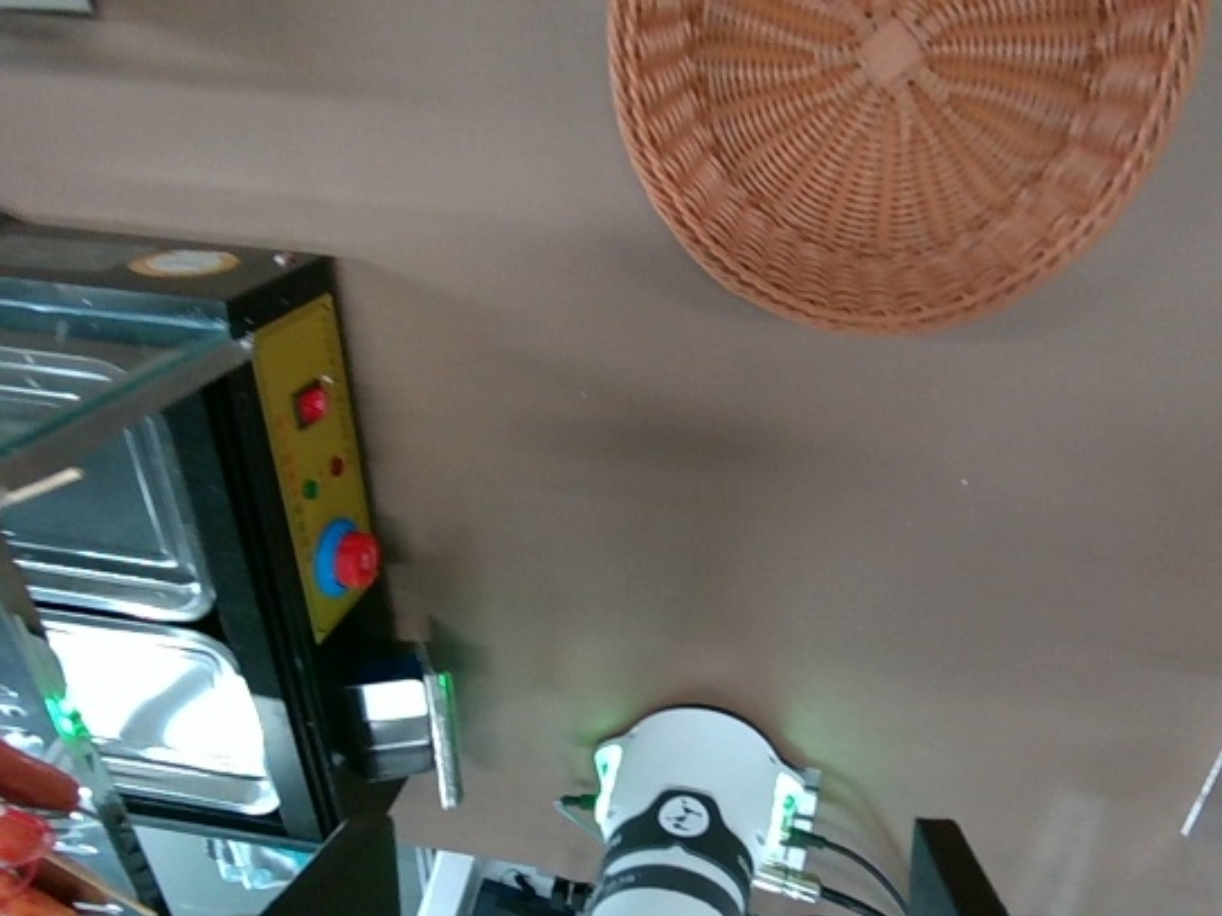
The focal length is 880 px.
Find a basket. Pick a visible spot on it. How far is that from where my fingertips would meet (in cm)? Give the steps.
Where the fingertips would meet: pixel (661, 831), depth ≈ 16.3 cm
Basket: pixel (901, 136), depth ≈ 50.2 cm
Forward = object depth - fingertip depth = 50.2 - 16.3 = 33.9 cm
Right of the fingertips ≈ 11.3 cm
Down from the fingertips ≈ -29.3 cm
Distance = √(forward² + right² + down²) = √(33.9² + 11.3² + (-29.3)²) = 46.2 cm
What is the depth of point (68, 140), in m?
0.578
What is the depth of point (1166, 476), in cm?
59.4
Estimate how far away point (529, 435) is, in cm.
64.6
